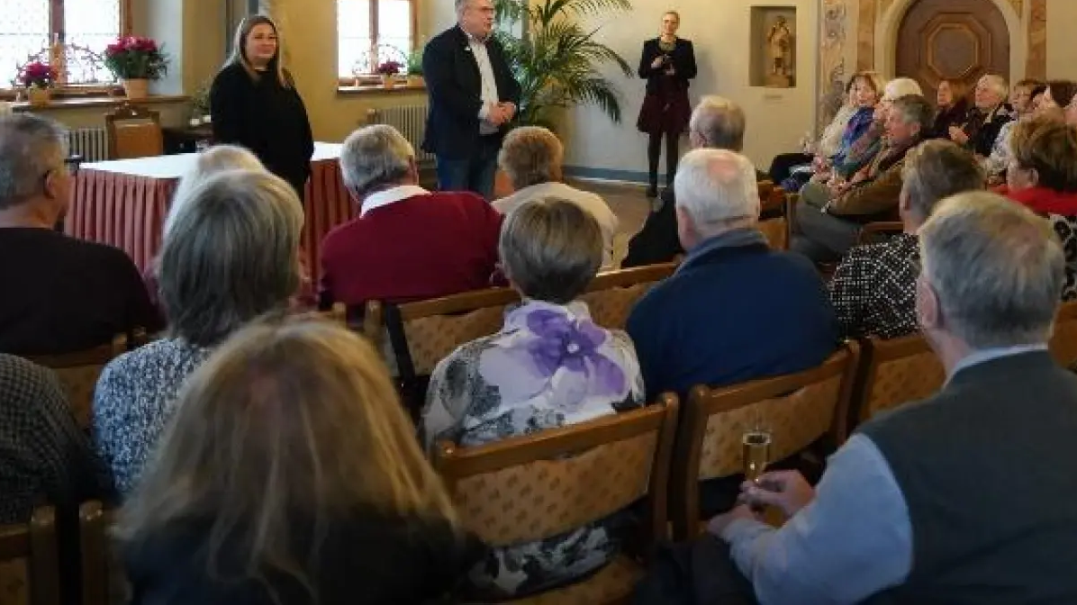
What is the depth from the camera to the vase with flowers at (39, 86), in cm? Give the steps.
Edge pixels: (37, 59), (38, 106)
Actual size across the view ~ 31.4 cm
Size in the image = sqrt((38 - 37)**2 + (106 - 59)**2) = 47 px
Focal length ~ 1320 px
Distance = focal length * actual size / size in the image = 1320 * 31.4 / 47 = 881.9 cm
